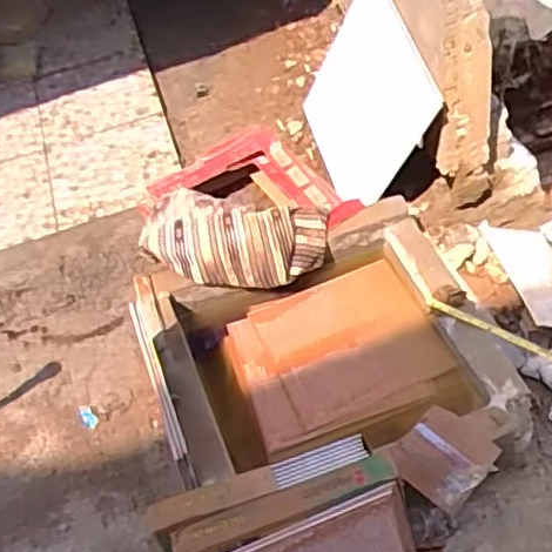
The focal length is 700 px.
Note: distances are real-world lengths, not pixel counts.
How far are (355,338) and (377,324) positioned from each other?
6.8cm

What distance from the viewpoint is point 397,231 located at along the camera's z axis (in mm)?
1944

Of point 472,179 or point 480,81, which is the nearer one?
point 480,81

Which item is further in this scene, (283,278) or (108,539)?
(283,278)

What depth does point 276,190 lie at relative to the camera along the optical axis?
7.248ft

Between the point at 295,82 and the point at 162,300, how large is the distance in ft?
3.631

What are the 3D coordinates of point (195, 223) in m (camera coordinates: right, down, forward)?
(-0.206, -0.132, 1.884)

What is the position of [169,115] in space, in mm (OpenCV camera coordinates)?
(-361, -550, 2558)

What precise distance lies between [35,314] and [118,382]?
383 mm

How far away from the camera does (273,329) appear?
6.005 ft

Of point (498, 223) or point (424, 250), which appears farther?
point (498, 223)

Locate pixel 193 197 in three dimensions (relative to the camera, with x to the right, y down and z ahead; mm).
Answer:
(-215, -203, 1926)

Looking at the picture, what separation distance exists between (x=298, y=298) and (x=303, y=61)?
111.6cm

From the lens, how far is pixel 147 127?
8.206 ft

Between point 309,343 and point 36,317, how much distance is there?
892mm

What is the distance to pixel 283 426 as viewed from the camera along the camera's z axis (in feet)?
5.313

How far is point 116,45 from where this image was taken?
2.762 metres

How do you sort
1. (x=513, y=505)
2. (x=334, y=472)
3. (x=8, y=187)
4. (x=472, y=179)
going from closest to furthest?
(x=334, y=472)
(x=513, y=505)
(x=472, y=179)
(x=8, y=187)

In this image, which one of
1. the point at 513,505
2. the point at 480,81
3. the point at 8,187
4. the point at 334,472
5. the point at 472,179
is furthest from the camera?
the point at 8,187

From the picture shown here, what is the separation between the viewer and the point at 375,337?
1.764 meters

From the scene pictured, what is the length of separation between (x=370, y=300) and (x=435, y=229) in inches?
17.94

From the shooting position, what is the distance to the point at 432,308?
1685 mm

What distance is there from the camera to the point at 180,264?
1.867 metres
